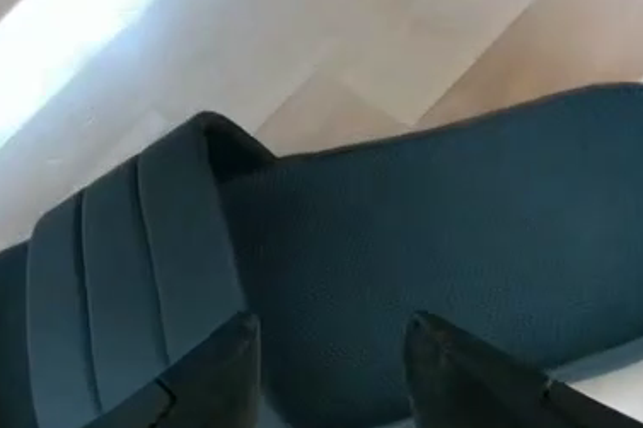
Question: how much do we shift the wrist sideways to center the fingers on the black slide at (x=401, y=290)
Give it in mm.
Answer: Right by 25mm.

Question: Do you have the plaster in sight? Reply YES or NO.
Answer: NO.

